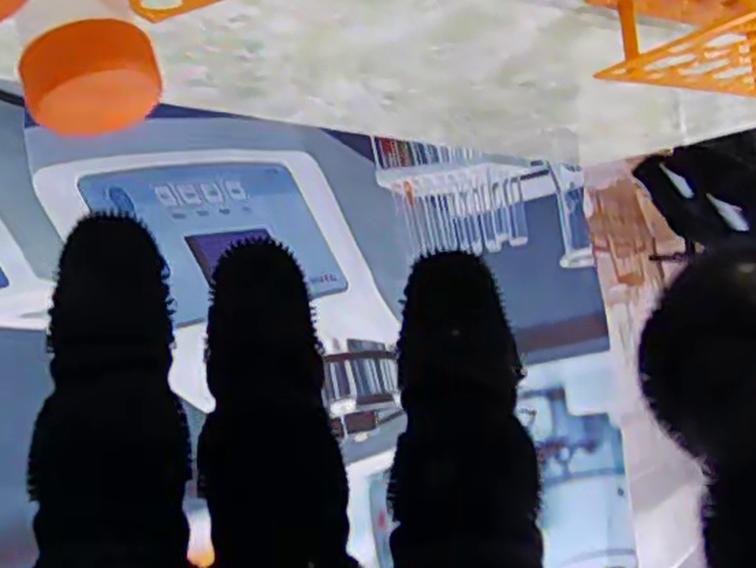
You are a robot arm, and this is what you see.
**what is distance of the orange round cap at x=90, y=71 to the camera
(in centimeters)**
17.7 centimeters.

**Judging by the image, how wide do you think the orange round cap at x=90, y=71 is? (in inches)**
1.3 inches.

